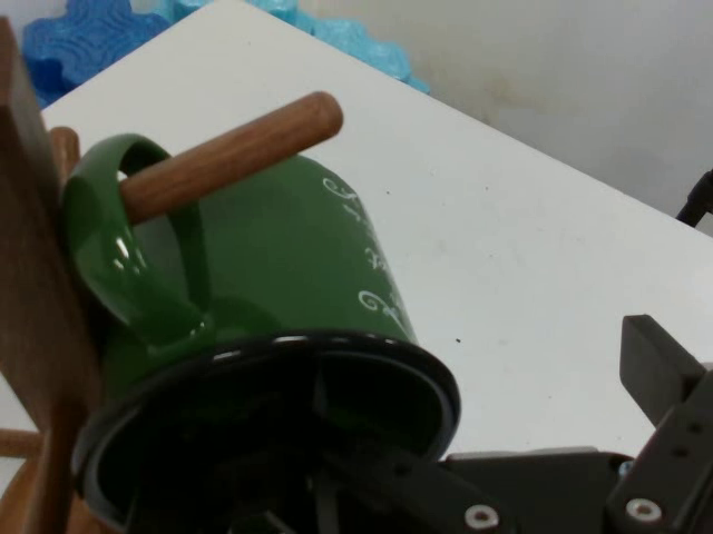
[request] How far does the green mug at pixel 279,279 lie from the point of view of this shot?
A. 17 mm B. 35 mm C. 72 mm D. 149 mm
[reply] D.
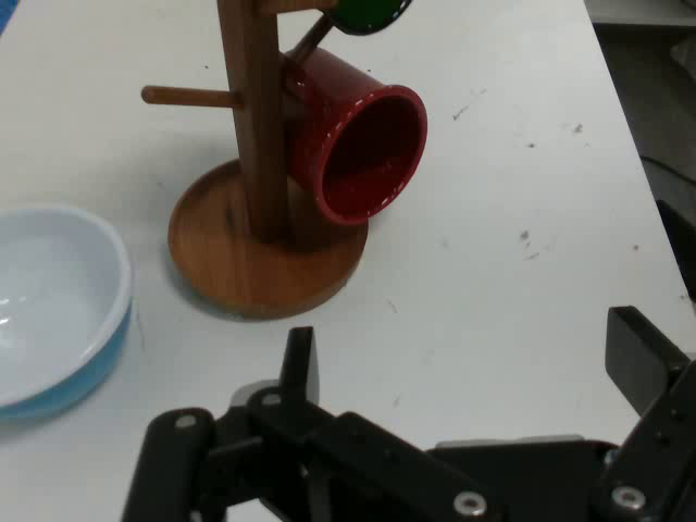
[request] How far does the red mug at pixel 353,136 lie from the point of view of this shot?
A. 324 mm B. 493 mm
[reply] B.
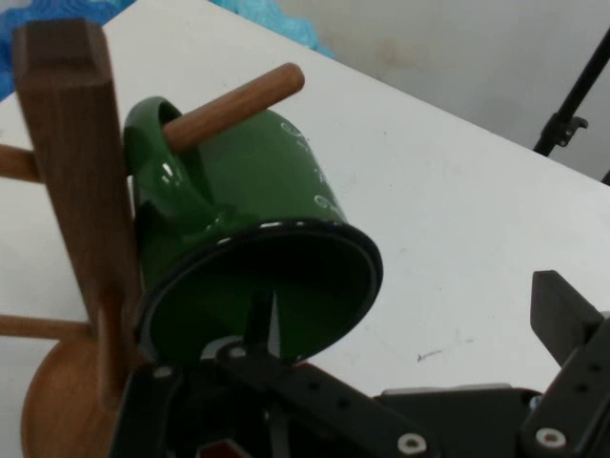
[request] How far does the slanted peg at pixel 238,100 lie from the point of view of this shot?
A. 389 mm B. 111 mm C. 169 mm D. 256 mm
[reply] C.
